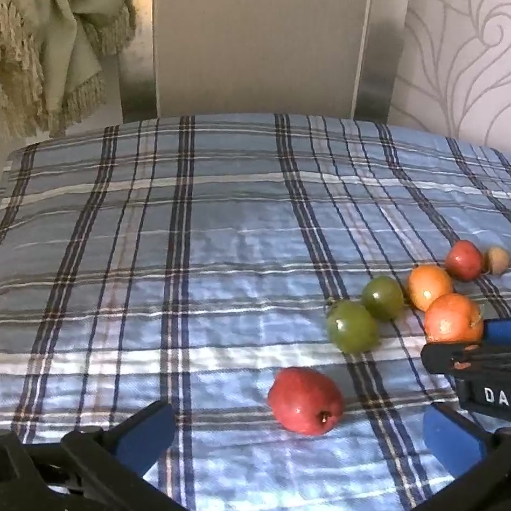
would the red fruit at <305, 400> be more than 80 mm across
no
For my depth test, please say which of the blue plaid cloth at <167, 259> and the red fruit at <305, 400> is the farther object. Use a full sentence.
Of the pair the blue plaid cloth at <167, 259> and the red fruit at <305, 400>, the one farther out is the blue plaid cloth.
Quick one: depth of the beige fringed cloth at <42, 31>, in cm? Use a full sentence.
The beige fringed cloth at <42, 31> is at a depth of 27.3 cm.
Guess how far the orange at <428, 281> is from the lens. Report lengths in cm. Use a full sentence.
The range from the camera to the orange at <428, 281> is 25.6 cm.
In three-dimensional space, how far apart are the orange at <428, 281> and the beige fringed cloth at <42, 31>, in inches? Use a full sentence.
Going straight from the orange at <428, 281> to the beige fringed cloth at <42, 31> covers 17.4 in.
